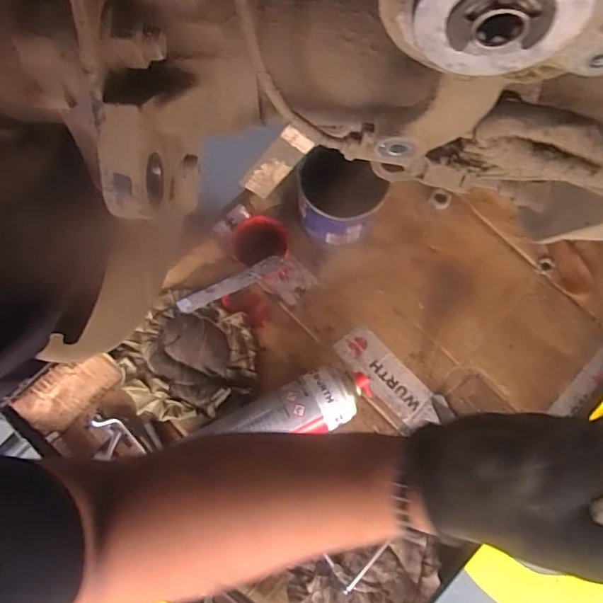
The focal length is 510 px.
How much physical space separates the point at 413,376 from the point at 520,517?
363mm

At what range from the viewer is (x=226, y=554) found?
313 mm

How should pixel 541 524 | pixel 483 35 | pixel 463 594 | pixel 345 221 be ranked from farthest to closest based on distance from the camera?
pixel 463 594, pixel 345 221, pixel 541 524, pixel 483 35

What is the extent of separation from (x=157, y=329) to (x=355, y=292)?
0.777 ft

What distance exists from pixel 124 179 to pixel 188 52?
0.206ft

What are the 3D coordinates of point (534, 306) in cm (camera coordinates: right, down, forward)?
(28.3, 0.6, 61.6)

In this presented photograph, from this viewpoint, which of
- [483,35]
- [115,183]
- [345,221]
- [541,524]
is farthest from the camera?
[345,221]

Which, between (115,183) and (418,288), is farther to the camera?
(418,288)

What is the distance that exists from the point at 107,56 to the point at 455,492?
250 millimetres

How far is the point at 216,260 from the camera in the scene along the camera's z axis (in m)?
0.62

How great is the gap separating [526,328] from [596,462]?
0.43 meters

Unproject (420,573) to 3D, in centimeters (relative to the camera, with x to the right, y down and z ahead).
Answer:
(12.4, 28.4, 53.1)

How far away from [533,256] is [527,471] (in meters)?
0.47

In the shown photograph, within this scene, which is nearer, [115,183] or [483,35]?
[483,35]

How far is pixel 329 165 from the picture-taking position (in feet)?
1.98

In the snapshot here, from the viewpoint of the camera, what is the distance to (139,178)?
20.9cm

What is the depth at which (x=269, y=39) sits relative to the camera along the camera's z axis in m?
0.22

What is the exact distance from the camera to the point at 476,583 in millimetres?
1273

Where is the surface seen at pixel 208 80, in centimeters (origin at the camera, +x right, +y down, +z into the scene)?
(-4.1, -9.7, 22.3)

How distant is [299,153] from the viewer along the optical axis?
242mm

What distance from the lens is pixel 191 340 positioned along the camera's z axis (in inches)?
23.21

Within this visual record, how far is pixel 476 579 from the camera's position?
127.7cm

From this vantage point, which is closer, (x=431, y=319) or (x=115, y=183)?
(x=115, y=183)
